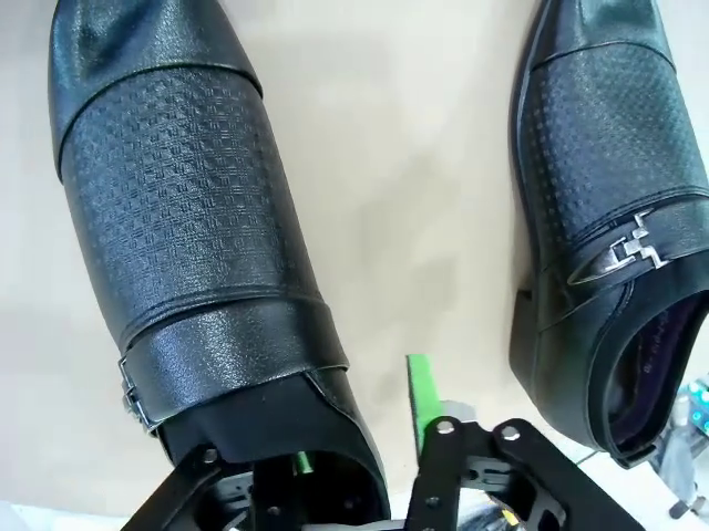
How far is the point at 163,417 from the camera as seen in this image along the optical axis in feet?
0.316

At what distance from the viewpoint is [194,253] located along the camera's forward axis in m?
0.102

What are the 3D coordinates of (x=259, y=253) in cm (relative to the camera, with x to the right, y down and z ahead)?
(-2.7, -0.5, 10.9)

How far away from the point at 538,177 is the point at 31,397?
0.303 meters

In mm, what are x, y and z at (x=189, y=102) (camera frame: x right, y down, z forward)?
(-49, -50, 105)

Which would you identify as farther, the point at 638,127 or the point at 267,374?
the point at 638,127

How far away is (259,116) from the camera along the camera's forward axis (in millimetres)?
123

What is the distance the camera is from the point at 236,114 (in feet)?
0.369

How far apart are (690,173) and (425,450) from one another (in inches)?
6.22

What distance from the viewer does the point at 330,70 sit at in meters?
0.152

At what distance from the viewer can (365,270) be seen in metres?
0.192

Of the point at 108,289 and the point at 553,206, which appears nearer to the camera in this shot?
the point at 108,289

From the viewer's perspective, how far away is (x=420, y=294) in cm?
20.4

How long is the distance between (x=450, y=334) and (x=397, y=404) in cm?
5.4

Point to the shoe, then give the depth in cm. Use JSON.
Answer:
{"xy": [177, 221], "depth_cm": 10.2}

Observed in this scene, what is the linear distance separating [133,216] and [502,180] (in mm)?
164

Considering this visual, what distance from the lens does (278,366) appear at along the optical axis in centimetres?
10.2

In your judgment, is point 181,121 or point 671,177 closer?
point 181,121
